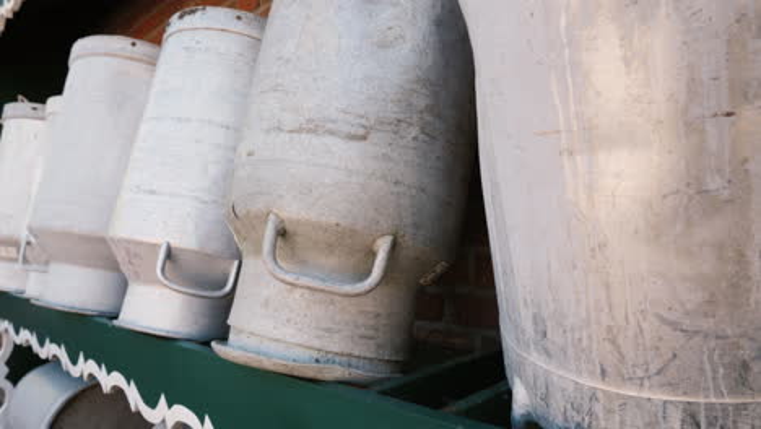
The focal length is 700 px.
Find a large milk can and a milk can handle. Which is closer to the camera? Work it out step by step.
Large milk can: at (187, 179), depth ~ 103.9 cm
Milk can handle: at (317, 281), depth ~ 81.1 cm
Comparison: 81.1 < 103.9
Answer: milk can handle
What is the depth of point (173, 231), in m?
1.016
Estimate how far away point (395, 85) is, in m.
0.828
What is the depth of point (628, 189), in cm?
56.2
